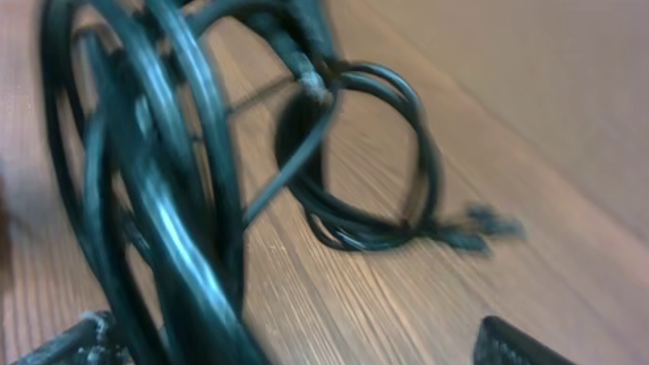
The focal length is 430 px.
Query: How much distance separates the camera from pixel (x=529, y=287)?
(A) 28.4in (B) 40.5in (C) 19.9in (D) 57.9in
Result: C
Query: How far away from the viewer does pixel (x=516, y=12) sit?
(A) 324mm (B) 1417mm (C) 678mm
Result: C
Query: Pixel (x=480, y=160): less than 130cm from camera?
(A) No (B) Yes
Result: B
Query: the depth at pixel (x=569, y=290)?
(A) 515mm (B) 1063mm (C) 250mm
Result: A
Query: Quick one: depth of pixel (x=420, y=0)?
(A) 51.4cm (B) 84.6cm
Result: B
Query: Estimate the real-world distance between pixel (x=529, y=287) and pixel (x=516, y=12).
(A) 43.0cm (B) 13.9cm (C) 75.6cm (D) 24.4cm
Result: A
